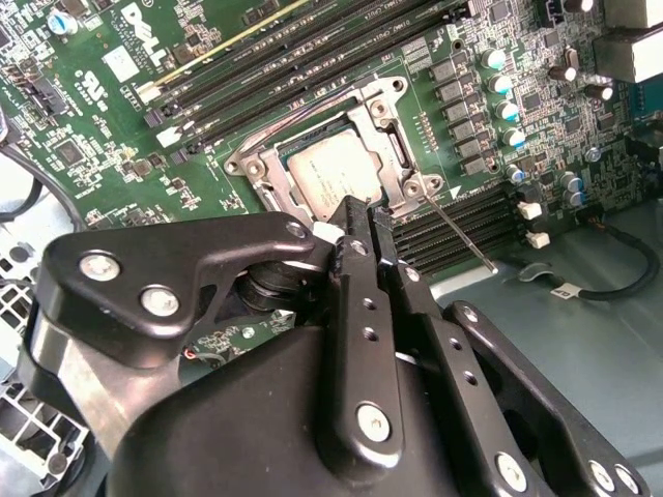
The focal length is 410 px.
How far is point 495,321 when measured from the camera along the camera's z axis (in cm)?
21.8

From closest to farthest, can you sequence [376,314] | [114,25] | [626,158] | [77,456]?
[376,314]
[114,25]
[626,158]
[77,456]

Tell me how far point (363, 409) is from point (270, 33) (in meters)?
0.175

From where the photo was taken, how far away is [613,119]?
0.207 metres

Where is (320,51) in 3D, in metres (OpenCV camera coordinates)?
(-0.004, -0.091, 0.190)

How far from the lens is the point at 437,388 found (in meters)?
0.083

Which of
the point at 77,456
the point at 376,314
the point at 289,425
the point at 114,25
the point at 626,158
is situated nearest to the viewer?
the point at 289,425

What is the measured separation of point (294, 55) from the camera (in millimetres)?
190

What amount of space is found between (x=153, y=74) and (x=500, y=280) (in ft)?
0.712

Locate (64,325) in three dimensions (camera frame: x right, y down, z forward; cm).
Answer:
(-4.5, 1.3, 6.8)

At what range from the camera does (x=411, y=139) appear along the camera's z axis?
21.2cm

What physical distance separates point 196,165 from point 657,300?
0.231 metres

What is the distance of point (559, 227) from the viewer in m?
0.238

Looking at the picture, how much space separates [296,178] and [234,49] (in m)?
0.067

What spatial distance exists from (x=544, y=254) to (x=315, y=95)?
158 mm

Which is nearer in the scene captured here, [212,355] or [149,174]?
[149,174]

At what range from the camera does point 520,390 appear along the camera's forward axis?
9.8 centimetres

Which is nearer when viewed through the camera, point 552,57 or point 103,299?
point 103,299

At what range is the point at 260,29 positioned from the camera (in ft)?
0.607

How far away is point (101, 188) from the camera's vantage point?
224 mm

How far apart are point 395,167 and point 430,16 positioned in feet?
0.230

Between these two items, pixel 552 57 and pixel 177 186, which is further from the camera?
pixel 177 186

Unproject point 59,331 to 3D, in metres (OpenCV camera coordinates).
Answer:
(-0.046, 0.015, 0.069)
